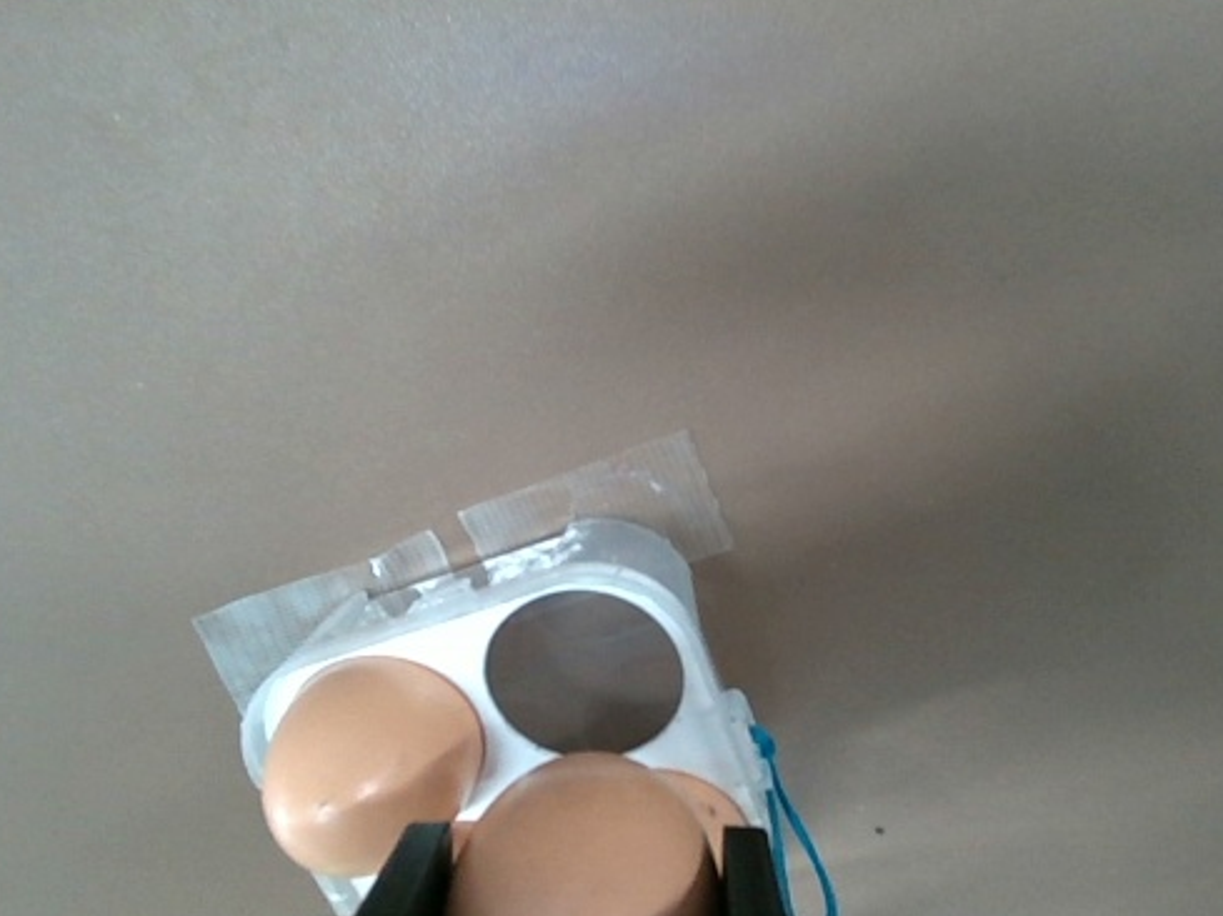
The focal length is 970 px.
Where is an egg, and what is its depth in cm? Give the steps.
Location: (378, 742)
Edges: (269, 825), (461, 693)
Size in pixels = √((461 − 269)² + (825 − 693)²) = 233 px
Physical size ≈ 4.4 cm
Depth = focal length × physical size ÷ size in pixels = 970 × 4.4 ÷ 233 = 18.3 cm
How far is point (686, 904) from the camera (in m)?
0.141
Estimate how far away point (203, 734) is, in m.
0.249
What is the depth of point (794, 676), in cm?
23.7
